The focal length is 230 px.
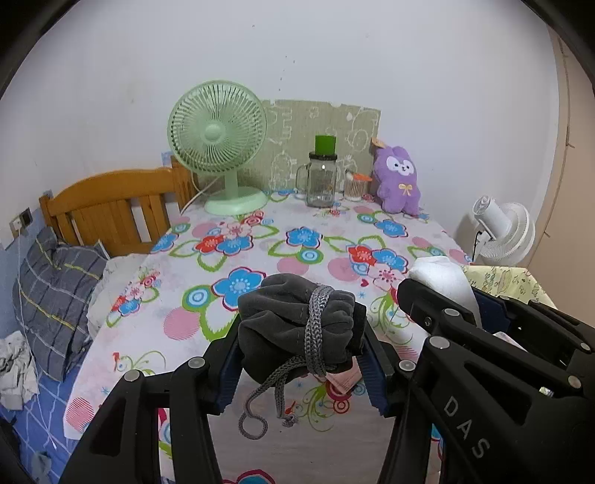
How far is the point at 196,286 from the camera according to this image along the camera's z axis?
0.336 metres

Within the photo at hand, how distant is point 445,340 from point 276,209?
0.547 metres

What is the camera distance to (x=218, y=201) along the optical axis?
562mm

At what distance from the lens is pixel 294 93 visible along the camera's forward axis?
52.4 centimetres

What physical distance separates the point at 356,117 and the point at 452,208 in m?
0.519

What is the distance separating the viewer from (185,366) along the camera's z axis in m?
0.071

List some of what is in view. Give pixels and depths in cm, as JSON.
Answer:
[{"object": "purple plush rabbit", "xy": [396, 179], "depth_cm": 56.6}, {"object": "white cloth", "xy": [443, 279], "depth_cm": 10.3}, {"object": "green fan", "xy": [219, 149], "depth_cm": 40.9}, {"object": "floral table", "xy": [260, 261], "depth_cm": 39.6}, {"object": "dark grey drawstring pouch", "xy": [298, 317], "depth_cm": 9.6}, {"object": "small swab jar", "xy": [355, 188], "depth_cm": 62.2}]

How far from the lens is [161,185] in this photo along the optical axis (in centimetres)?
61.4

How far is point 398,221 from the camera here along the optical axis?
0.550 metres

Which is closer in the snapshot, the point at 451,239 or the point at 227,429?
the point at 227,429

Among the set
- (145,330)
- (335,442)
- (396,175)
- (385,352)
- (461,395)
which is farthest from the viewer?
(396,175)

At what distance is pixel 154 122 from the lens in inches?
20.33

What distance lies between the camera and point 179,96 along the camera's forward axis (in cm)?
48.4

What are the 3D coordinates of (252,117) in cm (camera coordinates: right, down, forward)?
(-9.6, -28.6, 38.9)

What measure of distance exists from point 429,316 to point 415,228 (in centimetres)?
51.4

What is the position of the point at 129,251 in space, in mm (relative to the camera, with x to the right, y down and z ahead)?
(-701, -37, 752)

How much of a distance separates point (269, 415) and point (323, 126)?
2.240 feet

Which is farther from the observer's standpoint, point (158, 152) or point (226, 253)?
point (158, 152)
